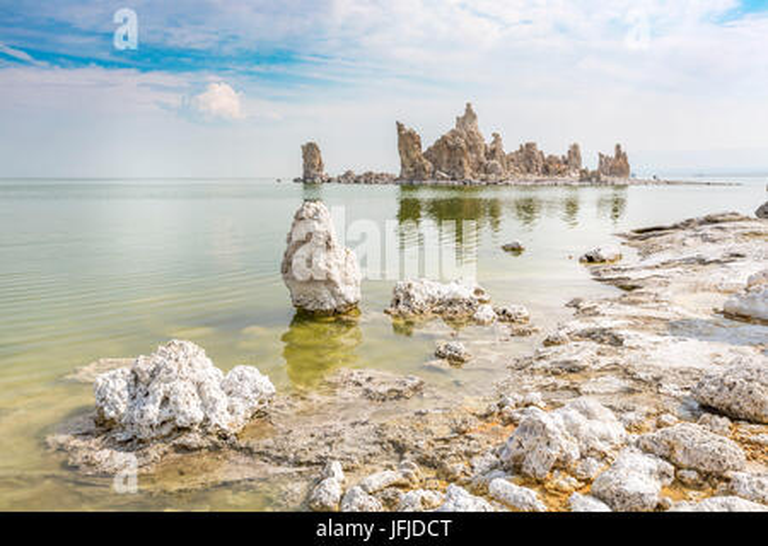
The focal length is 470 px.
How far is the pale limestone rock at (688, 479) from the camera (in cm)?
513.9
